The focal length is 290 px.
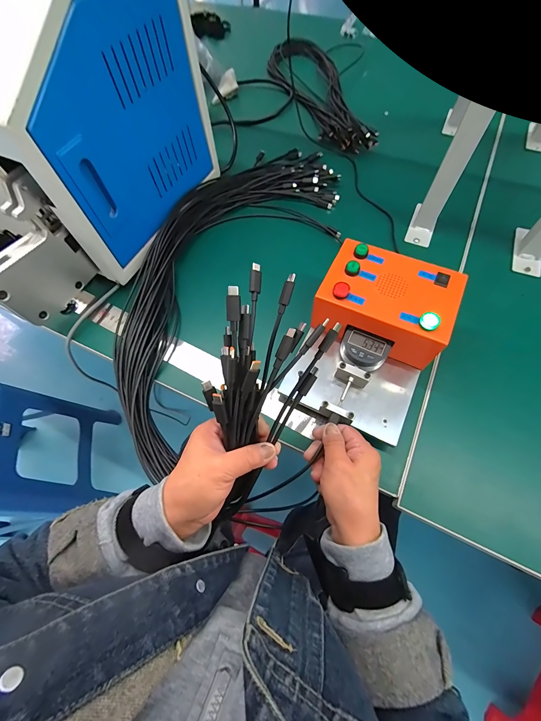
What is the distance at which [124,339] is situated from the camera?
42.1 centimetres

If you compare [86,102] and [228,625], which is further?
[86,102]

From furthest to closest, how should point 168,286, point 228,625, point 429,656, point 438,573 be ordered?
point 438,573 → point 168,286 → point 429,656 → point 228,625

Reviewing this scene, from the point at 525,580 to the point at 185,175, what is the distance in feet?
4.50

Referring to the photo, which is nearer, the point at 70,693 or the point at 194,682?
the point at 70,693

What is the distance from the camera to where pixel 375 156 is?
1.978ft

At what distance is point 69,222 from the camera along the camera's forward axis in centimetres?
37.3

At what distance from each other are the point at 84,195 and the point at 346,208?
41.7 centimetres

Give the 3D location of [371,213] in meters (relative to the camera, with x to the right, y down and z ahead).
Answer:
(0.184, -0.269, 0.533)

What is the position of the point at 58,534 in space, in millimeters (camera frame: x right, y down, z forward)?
(-188, 154, 259)

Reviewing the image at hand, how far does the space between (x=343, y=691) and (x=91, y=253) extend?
525 millimetres

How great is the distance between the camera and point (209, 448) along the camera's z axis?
0.845 ft

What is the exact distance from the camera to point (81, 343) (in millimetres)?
453

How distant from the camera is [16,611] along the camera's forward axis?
6.58 inches

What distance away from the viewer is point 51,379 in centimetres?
153.2

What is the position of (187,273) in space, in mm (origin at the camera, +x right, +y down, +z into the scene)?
(-140, -147, 490)

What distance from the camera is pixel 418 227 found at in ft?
1.65

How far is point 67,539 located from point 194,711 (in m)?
0.16

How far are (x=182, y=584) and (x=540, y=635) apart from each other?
1.15 meters

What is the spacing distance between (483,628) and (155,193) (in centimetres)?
142.3

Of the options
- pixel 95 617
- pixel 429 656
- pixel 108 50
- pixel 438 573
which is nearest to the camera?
pixel 95 617

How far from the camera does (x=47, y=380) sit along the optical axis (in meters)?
1.53

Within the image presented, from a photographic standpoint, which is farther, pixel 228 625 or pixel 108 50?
pixel 108 50
